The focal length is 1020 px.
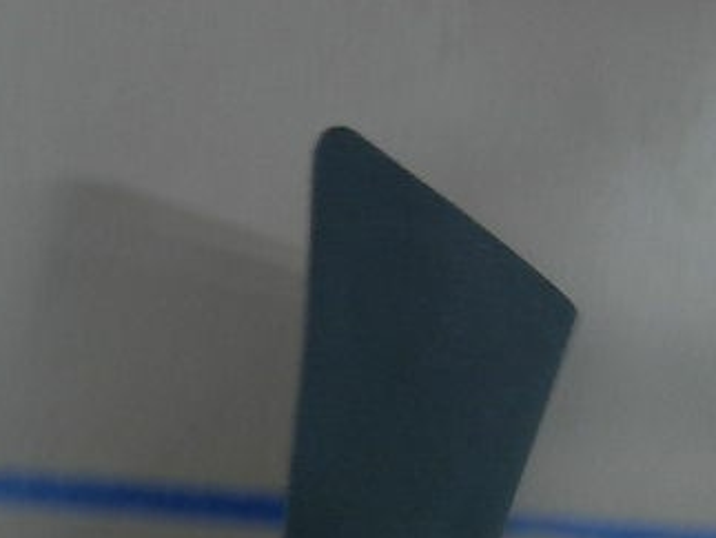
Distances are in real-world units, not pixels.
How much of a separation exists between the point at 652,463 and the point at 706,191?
82 millimetres

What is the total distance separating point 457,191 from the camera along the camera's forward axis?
0.970 ft

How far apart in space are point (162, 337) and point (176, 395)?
0.055 ft

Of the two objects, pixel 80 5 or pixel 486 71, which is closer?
pixel 80 5

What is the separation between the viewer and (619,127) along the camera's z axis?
30.6 centimetres

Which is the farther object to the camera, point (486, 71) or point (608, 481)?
point (608, 481)

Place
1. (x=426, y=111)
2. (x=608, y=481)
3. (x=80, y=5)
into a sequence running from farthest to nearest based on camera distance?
(x=608, y=481)
(x=426, y=111)
(x=80, y=5)

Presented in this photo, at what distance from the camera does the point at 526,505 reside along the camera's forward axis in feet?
1.020

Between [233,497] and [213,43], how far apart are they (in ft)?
0.417

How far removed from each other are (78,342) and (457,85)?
0.127 meters

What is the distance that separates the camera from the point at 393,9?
0.288m

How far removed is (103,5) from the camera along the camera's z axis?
271mm

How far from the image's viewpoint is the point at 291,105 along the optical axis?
0.284 m

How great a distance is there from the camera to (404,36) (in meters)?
0.289

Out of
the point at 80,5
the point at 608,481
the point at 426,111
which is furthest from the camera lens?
the point at 608,481

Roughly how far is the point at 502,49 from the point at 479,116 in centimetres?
1.9

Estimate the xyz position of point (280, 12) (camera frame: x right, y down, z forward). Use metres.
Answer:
(-0.021, -0.069, 0.281)

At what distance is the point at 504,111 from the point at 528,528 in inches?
4.84

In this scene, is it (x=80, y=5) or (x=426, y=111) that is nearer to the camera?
(x=80, y=5)

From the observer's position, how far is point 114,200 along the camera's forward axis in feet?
0.906

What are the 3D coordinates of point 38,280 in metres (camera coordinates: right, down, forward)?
(-0.087, 0.003, 0.273)

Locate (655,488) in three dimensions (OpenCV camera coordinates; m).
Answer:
(0.089, 0.067, 0.320)

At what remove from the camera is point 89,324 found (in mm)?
277
